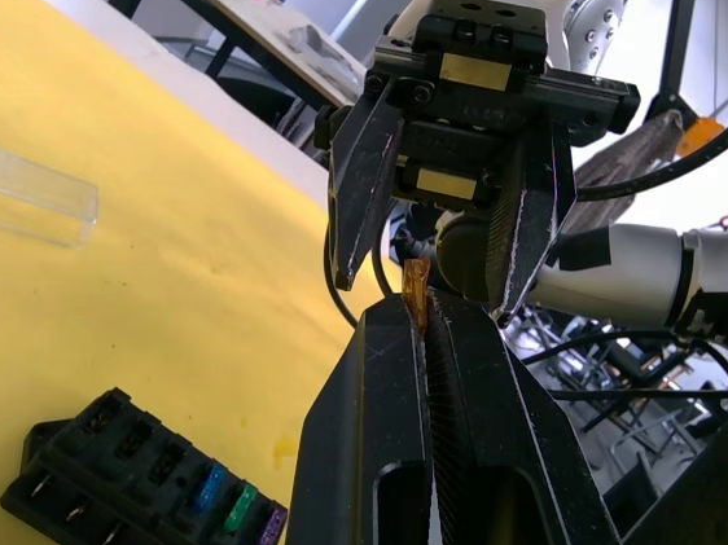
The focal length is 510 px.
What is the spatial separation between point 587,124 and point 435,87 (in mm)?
45

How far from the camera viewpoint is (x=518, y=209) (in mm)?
124

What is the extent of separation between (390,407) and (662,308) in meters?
0.295

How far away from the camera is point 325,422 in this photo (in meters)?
0.065

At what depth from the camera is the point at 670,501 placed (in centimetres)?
27.0

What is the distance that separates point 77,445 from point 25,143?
0.231 metres

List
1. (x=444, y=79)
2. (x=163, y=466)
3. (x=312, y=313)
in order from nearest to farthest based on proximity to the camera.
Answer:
(x=444, y=79) → (x=163, y=466) → (x=312, y=313)

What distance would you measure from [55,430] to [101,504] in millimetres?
39

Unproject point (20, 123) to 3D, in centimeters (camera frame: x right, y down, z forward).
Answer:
(-22.3, -9.7, 32.6)

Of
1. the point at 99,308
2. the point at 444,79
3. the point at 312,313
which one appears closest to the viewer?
the point at 444,79

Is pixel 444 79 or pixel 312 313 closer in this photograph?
pixel 444 79

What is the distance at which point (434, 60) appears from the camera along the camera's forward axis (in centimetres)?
14.3

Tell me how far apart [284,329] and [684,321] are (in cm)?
25.3

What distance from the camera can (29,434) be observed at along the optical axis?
18.4 centimetres

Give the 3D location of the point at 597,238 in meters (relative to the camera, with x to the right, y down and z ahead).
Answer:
(0.142, -0.020, 0.309)

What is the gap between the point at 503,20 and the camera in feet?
0.483

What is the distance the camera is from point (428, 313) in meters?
0.087

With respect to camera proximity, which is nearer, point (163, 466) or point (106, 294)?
point (163, 466)

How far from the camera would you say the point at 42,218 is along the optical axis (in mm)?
276

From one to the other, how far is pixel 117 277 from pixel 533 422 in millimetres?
269

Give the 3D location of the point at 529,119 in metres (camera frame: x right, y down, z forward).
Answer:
(0.048, -0.044, 0.148)

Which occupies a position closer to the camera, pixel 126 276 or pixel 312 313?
pixel 126 276

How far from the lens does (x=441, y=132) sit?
0.153 meters
